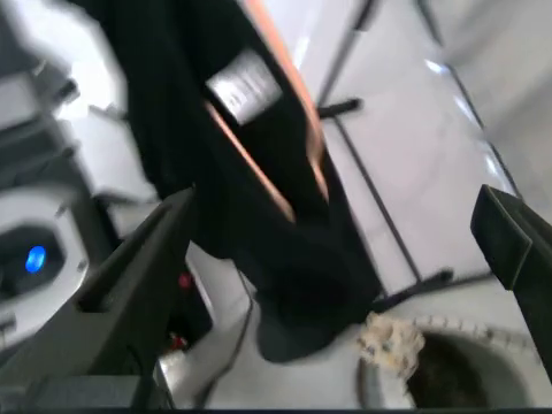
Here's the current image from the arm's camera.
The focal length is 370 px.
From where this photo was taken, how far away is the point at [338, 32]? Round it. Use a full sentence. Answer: Looking through the camera, the point at [338, 32] is about 1.5 m away.
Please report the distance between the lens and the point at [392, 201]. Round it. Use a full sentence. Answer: By my estimate, the point at [392, 201] is 1.3 m from the camera.
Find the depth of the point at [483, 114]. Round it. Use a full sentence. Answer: The distance from the camera to the point at [483, 114] comes out to 1.5 m.
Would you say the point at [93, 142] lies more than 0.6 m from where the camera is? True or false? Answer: True.
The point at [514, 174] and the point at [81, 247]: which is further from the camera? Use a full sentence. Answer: In this photo, of the point at [514, 174] and the point at [81, 247], the more distant one is the point at [514, 174].
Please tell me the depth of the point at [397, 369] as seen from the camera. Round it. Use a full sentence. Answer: Along the camera's viewing axis, the point at [397, 369] is 0.7 m out.
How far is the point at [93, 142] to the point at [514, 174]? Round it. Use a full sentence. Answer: The vector from the point at [93, 142] to the point at [514, 174] has a length of 1.5 m.
